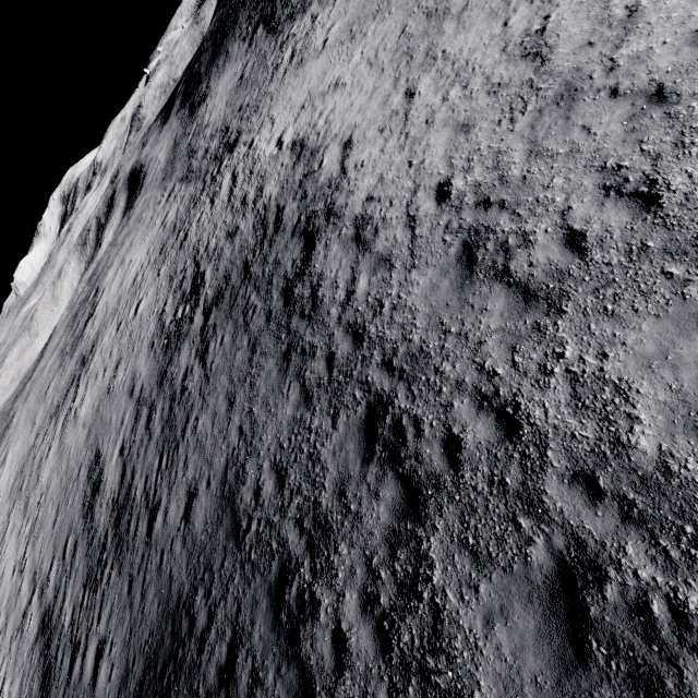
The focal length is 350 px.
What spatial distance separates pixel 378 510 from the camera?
6676mm

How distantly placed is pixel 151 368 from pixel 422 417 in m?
17.1

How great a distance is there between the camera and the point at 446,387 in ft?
21.5

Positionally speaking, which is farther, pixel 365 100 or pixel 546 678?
pixel 365 100

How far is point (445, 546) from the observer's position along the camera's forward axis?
5621 mm

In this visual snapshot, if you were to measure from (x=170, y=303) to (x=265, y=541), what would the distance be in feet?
53.6

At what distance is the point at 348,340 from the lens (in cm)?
895

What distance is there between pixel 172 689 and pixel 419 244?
13477mm

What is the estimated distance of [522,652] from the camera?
4.50 meters

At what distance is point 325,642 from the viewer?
6516 millimetres

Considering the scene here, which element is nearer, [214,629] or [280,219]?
[214,629]

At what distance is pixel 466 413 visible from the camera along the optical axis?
6.13 meters

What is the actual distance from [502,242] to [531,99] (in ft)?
13.0

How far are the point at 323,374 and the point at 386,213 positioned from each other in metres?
4.91

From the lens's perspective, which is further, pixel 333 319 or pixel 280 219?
pixel 280 219

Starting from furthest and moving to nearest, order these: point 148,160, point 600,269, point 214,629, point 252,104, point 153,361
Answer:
point 148,160 > point 252,104 > point 153,361 > point 214,629 > point 600,269

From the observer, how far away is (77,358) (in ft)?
104

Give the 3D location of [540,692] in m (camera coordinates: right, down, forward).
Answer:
(2.34, 4.19, 4.26)

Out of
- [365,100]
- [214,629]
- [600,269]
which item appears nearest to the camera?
[600,269]

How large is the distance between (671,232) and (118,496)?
69.4 ft

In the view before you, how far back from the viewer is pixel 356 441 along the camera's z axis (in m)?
7.65

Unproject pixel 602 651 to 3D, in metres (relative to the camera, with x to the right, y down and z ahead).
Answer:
(2.92, 3.48, 4.02)

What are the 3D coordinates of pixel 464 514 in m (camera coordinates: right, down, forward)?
(1.84, 2.65, 5.59)
